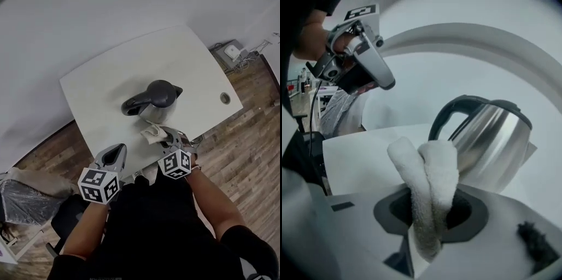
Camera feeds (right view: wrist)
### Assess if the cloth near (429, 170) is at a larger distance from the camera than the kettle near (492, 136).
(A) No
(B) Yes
A

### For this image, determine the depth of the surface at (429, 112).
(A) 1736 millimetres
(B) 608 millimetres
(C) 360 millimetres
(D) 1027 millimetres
B

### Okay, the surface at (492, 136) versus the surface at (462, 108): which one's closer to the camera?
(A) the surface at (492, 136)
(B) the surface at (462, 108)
A

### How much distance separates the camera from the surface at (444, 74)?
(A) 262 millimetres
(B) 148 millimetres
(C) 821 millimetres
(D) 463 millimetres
D

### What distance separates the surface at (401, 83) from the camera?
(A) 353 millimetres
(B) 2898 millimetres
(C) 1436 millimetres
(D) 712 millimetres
D

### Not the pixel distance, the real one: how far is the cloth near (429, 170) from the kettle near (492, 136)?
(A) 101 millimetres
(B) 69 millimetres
A

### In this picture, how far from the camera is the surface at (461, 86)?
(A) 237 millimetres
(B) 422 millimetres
B

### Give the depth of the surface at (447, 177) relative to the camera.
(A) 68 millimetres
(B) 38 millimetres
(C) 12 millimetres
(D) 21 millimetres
A

